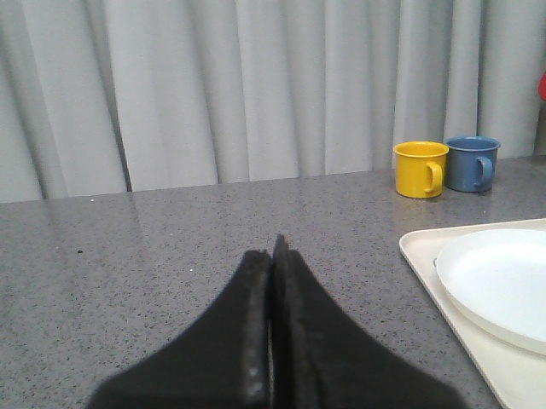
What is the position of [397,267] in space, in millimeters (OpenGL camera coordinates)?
(135, -90, -459)

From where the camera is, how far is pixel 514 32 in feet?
2.244

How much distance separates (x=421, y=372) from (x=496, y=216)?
1.850ft

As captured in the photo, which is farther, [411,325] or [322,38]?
[322,38]

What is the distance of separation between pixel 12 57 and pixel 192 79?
0.290 metres

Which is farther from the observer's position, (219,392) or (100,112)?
(100,112)

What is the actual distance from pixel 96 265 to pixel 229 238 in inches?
6.44

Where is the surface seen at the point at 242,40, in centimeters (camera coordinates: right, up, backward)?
(-5.0, 23.2, -67.1)

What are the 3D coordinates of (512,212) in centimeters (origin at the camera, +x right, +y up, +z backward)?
(31.9, -3.6, -56.5)

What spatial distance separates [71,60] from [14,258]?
31.3cm

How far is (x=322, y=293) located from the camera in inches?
3.71

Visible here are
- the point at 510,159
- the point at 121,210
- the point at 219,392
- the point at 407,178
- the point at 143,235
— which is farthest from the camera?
the point at 510,159

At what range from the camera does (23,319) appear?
421 millimetres

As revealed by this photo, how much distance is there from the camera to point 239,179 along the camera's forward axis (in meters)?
0.767

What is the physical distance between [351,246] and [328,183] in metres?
0.226

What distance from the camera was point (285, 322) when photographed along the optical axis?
89 mm

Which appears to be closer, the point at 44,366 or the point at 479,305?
the point at 44,366

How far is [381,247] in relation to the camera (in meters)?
0.503

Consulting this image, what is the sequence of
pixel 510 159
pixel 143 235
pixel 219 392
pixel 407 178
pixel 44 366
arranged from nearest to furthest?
pixel 219 392 < pixel 44 366 < pixel 143 235 < pixel 407 178 < pixel 510 159

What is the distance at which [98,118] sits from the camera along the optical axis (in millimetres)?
699

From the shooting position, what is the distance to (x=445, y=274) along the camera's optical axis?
1.384 feet

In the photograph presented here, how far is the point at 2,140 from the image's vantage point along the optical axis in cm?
70.3

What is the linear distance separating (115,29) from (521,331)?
651 mm
